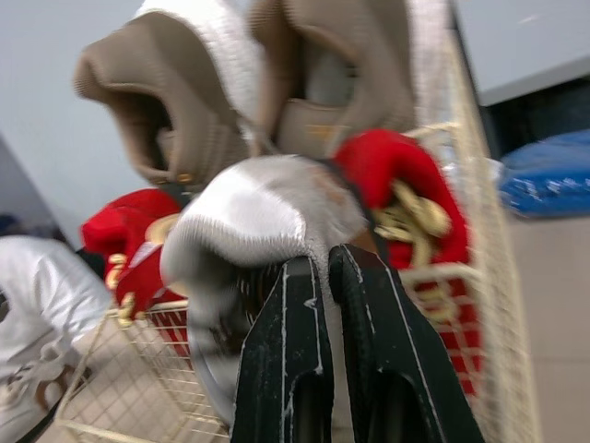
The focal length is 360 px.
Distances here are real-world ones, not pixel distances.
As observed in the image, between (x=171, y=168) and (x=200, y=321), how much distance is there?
154 millimetres

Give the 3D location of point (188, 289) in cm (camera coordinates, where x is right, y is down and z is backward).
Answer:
(-3.5, 2.1, -11.7)

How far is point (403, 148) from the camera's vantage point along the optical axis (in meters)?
0.15

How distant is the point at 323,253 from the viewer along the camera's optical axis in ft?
0.31

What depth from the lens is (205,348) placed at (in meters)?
0.13

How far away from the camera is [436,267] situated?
0.14m

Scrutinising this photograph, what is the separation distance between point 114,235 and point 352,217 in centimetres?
17.0

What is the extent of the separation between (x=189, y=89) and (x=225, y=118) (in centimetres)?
2.8

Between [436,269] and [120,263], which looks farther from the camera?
[120,263]

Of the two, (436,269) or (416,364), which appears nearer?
(416,364)

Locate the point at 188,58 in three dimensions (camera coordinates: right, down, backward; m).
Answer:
(-0.069, -0.107, -0.230)

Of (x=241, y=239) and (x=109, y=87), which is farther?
(x=109, y=87)

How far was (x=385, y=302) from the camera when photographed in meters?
0.07

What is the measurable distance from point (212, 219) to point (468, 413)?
7.9 cm

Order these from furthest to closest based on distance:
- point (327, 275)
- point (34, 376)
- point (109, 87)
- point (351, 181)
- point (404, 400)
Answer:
point (34, 376) > point (109, 87) > point (351, 181) > point (327, 275) > point (404, 400)

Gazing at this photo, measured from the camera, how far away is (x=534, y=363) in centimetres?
22.7

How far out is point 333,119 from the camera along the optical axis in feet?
0.66

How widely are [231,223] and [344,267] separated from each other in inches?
1.41

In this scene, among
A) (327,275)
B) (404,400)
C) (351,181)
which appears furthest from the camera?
(351,181)

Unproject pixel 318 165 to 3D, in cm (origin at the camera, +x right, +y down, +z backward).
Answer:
(0.8, -2.1, -12.9)

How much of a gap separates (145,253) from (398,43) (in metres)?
0.18

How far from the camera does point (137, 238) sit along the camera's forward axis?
0.22m

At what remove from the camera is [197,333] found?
12.0 cm
